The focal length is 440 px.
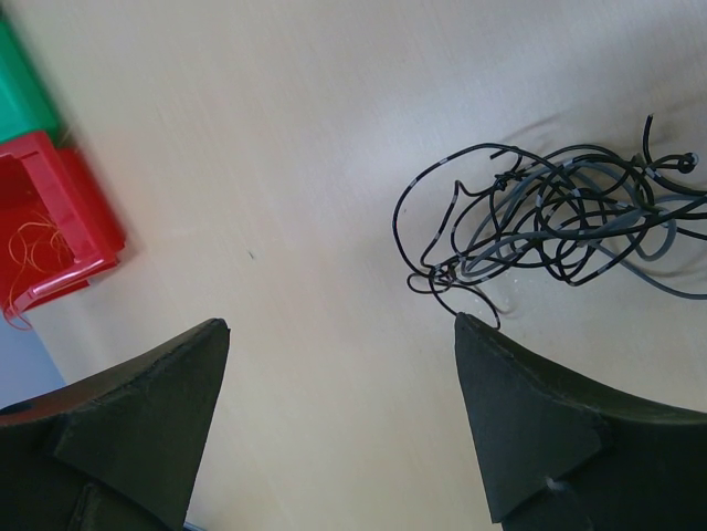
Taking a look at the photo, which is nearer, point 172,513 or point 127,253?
point 172,513

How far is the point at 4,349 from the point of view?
2.379 feet

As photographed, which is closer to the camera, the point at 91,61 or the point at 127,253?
the point at 91,61

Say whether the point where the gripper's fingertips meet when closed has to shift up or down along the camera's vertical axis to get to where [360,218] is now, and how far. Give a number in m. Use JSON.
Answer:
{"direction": "up", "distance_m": 0.046}

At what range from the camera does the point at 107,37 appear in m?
0.294

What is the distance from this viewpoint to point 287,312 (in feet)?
0.974

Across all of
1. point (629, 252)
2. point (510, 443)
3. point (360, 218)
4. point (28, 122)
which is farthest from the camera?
point (28, 122)

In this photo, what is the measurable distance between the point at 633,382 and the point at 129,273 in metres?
0.409

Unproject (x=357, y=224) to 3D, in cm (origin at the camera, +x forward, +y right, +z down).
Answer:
(23.3, 0.1, -2.4)

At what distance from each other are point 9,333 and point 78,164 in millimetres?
530

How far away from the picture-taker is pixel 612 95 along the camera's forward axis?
0.481 ft

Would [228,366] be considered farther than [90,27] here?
Yes

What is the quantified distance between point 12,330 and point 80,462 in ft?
2.823

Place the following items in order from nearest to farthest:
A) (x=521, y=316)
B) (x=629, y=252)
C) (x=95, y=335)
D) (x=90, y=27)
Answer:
(x=629, y=252), (x=521, y=316), (x=90, y=27), (x=95, y=335)

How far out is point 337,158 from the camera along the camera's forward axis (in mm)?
224

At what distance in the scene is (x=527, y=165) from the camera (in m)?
0.171

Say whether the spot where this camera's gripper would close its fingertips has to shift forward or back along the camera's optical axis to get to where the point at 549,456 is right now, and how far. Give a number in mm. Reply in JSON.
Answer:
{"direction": "back", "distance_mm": 72}

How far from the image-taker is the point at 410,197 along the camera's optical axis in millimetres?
208

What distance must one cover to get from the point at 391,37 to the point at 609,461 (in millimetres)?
176

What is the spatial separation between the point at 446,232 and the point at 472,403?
0.095 meters

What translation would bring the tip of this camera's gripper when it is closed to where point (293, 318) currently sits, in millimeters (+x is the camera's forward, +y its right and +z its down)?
(147, -37, 14)

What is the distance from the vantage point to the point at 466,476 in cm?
25.9

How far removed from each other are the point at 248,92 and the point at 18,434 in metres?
0.220

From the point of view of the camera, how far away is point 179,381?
0.354ft

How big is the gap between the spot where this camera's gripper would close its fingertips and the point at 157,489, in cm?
7.2

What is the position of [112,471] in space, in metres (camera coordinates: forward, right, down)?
(0.079, -0.044, 0.037)

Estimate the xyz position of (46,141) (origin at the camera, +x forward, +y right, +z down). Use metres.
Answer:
(0.356, -0.255, -0.105)
